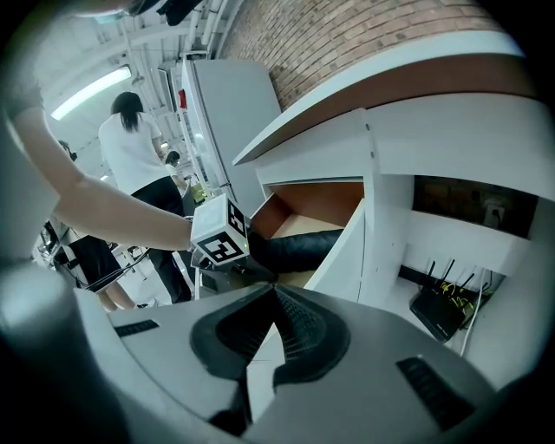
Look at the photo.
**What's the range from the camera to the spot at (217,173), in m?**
0.650 m.

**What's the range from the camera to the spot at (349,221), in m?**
0.167 m.

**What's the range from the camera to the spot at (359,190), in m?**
0.167 m.

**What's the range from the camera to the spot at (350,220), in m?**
0.167 m.

